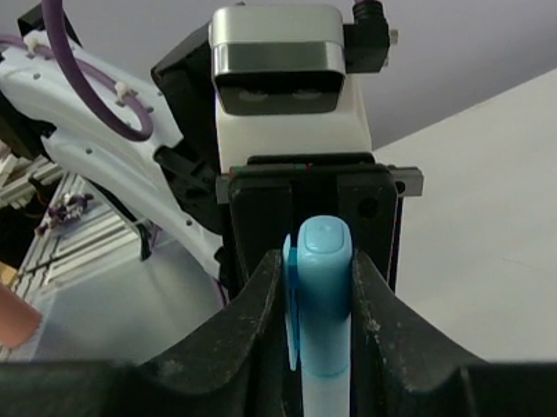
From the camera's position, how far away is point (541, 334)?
43.2cm

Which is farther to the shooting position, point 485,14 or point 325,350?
point 485,14

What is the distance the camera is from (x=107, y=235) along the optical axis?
3.065 ft

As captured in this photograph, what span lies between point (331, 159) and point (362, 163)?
0.012 meters

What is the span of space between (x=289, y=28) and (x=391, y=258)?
0.299 ft

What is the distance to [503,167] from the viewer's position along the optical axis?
1.915 feet

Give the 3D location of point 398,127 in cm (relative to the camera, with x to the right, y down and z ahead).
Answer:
(17.5, -11.8, 77.1)

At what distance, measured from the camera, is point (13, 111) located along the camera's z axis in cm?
45.5

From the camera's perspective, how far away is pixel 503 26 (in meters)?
0.679

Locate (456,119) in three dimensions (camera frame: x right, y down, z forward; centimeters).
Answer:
(23.3, -11.6, 68.4)

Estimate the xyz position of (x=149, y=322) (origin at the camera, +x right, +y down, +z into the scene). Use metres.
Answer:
(-0.163, 0.145, 0.711)

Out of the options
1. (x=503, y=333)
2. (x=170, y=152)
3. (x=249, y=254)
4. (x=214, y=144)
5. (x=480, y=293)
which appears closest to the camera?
(x=249, y=254)

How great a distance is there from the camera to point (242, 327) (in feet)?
0.314

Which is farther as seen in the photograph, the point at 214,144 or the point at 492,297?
the point at 492,297

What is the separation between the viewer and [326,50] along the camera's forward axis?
16.5cm

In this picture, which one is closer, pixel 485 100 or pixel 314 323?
pixel 314 323

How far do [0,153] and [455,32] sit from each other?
3.710ft

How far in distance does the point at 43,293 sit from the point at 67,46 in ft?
2.519

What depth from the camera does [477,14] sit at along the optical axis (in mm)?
668

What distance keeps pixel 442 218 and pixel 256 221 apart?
1.411 ft

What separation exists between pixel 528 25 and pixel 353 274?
683mm

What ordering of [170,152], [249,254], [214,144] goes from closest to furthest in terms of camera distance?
[249,254] → [214,144] → [170,152]

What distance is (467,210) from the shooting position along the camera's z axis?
22.32 inches
